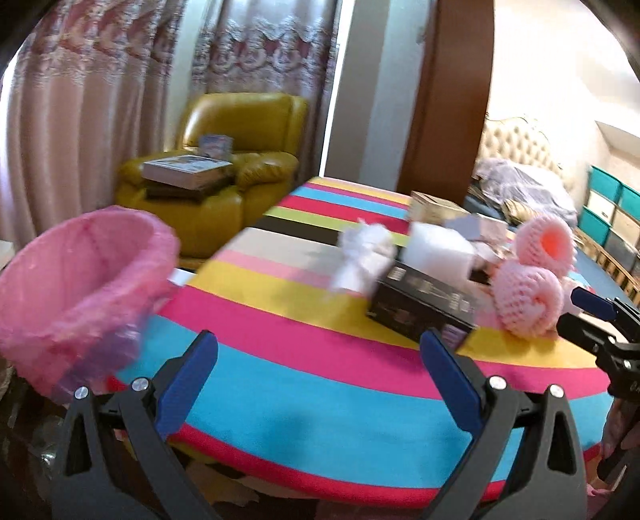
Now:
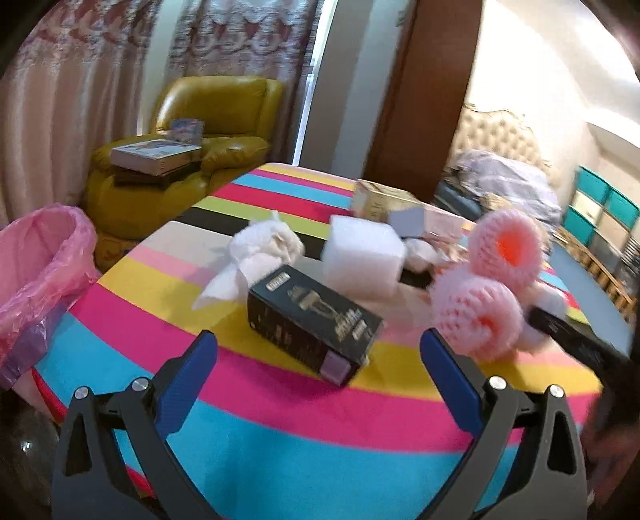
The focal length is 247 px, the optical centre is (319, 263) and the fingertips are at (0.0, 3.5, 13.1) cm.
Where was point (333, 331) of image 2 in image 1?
[449, 308]
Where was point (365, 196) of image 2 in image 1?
[423, 207]
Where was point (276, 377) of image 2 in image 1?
[400, 354]
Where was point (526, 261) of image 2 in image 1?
[562, 254]
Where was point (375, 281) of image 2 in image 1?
[451, 276]
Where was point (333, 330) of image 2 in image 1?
[448, 307]
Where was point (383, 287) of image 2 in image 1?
[455, 281]
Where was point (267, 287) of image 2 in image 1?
[390, 277]
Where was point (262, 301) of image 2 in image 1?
[392, 289]
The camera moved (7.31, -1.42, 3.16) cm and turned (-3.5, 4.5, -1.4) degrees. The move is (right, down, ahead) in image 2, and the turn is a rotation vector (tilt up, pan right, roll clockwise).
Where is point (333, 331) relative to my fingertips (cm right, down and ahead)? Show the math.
In image 1: (449, 308)
Lens distortion: too large to triangulate
Depth by eye ~ 13.6 cm
Right of the camera ~ 0.8 cm
Down from the camera ~ 3.9 cm
From the fingertips = (right, down, depth) - fingertips = (0.8, 3.9, 13.6) - (0.0, 3.5, 13.1) = (0.8, 0.4, 0.5) cm
Would closing now pinch that exact spot? yes
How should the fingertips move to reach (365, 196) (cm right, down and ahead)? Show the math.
In image 1: (423, 207)
Lens distortion: too large to triangulate
Depth by eye ~ 32.5 cm
Right of the camera ~ 6.2 cm
Down from the camera ~ -9.1 cm
From the fingertips = (right, down, depth) - fingertips = (6.2, -9.1, 32.5) - (0.0, 3.5, 13.1) = (6.2, -12.6, 19.4) cm
Would closing now pinch that exact spot? no
